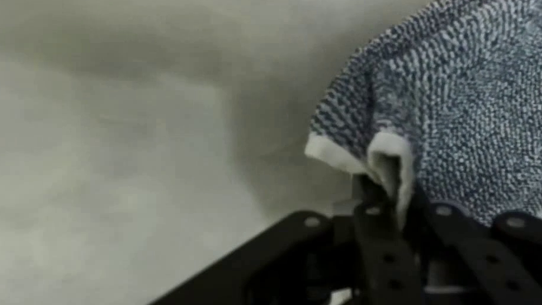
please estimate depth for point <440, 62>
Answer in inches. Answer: 5.6 in
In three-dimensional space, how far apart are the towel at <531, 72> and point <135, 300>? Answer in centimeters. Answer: 23.5 cm
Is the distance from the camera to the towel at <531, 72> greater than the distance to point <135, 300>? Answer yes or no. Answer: no
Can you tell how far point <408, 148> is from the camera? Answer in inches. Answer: 5.3 in
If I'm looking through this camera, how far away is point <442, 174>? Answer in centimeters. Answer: 15.8 cm
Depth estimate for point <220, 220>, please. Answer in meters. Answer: 0.241 m
